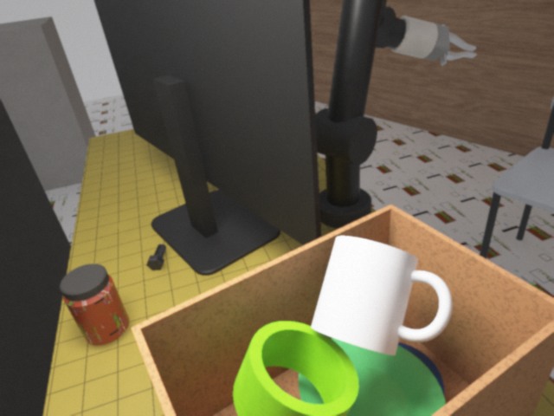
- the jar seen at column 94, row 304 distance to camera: 51.0cm
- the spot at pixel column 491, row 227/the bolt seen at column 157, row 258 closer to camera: the bolt seen at column 157, row 258
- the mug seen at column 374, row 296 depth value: 34.1cm
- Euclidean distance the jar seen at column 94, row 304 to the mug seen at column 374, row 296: 35.6cm
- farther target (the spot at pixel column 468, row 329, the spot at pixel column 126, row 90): the spot at pixel column 126, row 90
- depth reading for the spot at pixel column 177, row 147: 64.6cm
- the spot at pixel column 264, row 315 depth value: 42.4cm
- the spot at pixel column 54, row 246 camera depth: 121.5cm
